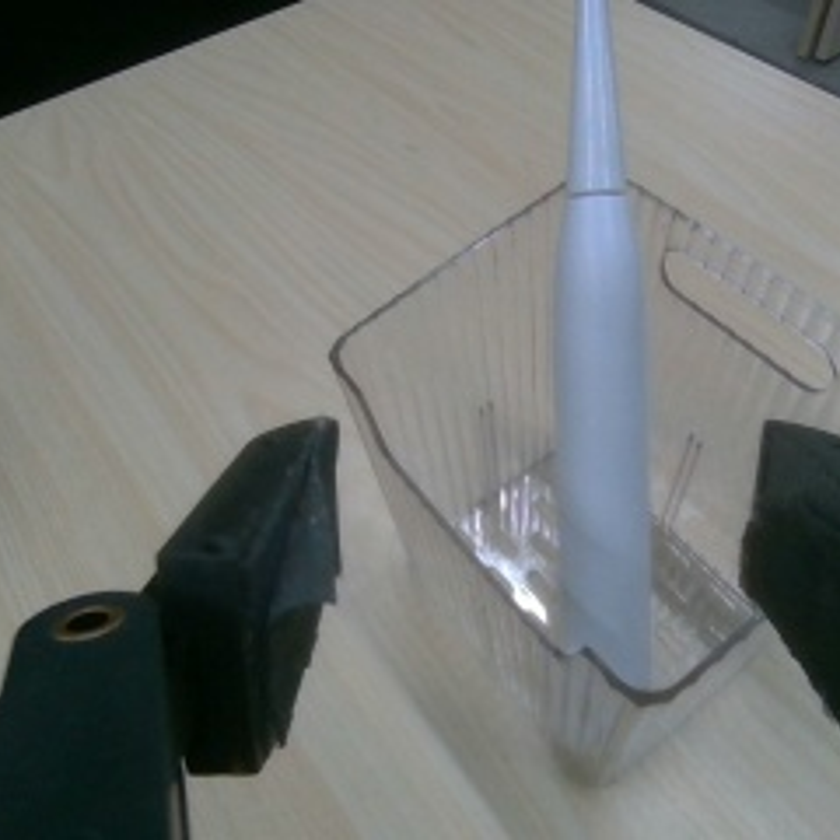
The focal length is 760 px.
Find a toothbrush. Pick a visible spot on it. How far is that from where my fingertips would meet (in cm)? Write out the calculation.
Where the fingertips would meet: at (534, 464), depth ≈ 11.2 cm
Toothbrush: at (603, 421), depth ≈ 19.0 cm
Ahead = object depth - fingertip depth = 19.0 - 11.2 = 7.8 cm
Right of the fingertips ≈ 2.3 cm
Down from the fingertips ≈ -0.6 cm
Distance = sqrt(ahead^2 + right^2 + down^2) = sqrt(7.8^2 + 2.3^2 + (-0.6)^2) = 8.2 cm
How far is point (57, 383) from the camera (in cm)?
31.9
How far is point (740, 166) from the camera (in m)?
0.380
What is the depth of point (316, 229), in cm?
36.8
